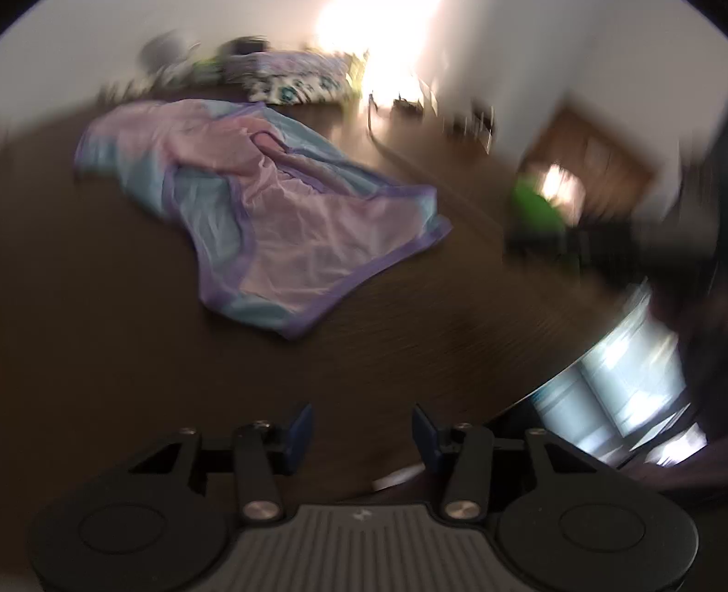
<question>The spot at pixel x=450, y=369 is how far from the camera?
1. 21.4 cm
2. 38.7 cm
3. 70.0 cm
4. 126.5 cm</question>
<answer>1.</answer>
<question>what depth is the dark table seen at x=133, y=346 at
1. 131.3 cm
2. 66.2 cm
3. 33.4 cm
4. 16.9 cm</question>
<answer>4.</answer>
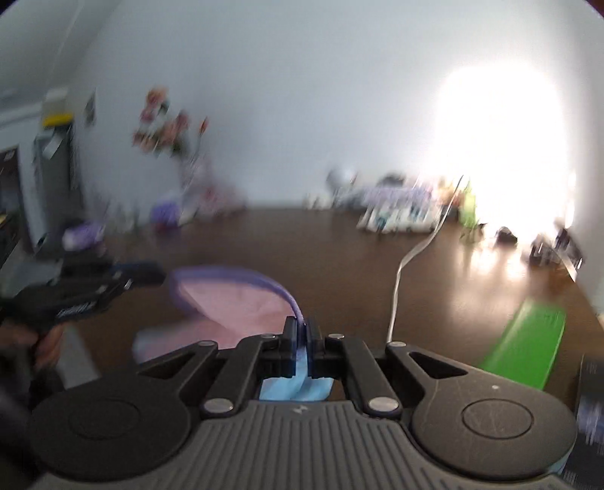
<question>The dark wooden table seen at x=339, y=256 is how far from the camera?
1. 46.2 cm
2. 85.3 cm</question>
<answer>1.</answer>
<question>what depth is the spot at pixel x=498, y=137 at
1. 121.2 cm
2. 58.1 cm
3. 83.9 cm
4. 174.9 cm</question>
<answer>2.</answer>
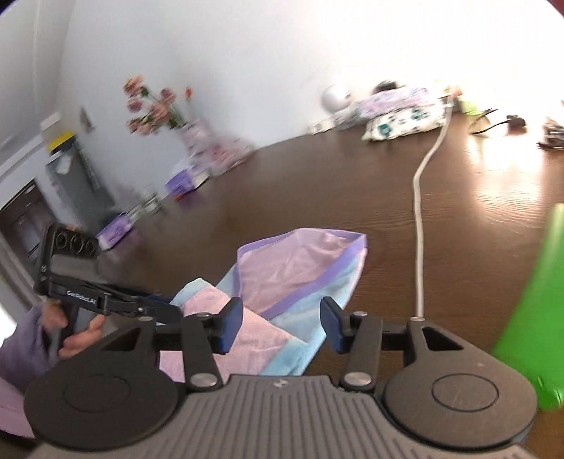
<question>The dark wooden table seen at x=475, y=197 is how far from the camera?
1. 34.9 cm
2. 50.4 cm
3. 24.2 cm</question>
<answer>3.</answer>
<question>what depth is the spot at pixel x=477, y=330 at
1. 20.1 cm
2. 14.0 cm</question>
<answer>2.</answer>
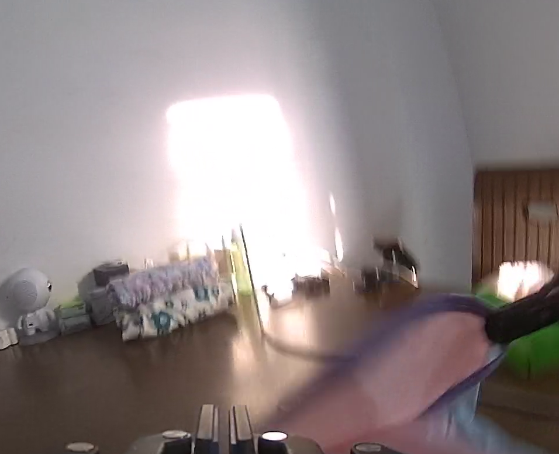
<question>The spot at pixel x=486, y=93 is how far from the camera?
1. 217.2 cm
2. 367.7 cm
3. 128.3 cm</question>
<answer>3.</answer>
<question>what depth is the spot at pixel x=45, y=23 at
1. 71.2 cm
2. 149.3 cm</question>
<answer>1.</answer>
